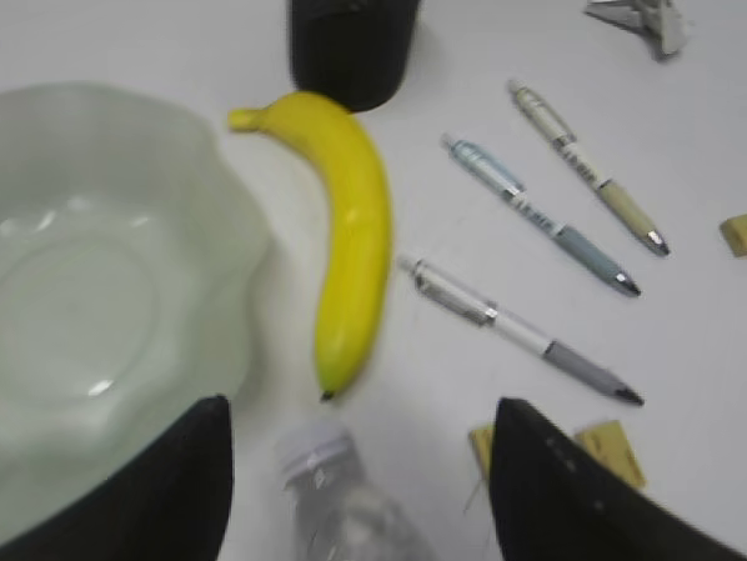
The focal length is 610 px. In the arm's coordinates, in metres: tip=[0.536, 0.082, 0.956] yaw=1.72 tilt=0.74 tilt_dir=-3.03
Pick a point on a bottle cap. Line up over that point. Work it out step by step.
Bottle cap: pixel (311, 450)
Spot straight below the gripper: (340, 490)
Gap right in the image ≈ -0.013 m
Gap up in the image ≈ 0.016 m
Image right, in the arm's axes = (cos(yaw), sin(yaw)) = (cos(1.72), sin(1.72)) = (-0.149, 0.989)
Image up, in the arm's axes = (-sin(yaw), cos(yaw)) = (-0.989, -0.149)
Move = gap right × image right + gap up × image up = -0.013 × (-0.149, 0.989) + 0.016 × (-0.989, -0.149) = (-0.014, -0.015) m
Goal = tip + move = (0.536, 0.082) + (-0.014, -0.015) = (0.522, 0.067) m
Distance to move = √((-0.014)² + (-0.015)²) = 0.021 m
Lined up before the move (within 0.02 m)? 0.021 ≥ 0.02, so no
